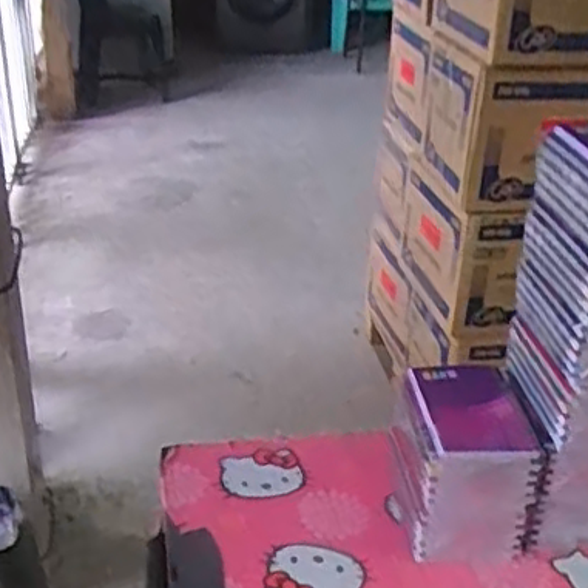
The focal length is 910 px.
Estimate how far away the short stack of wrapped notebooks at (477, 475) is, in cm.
79.4
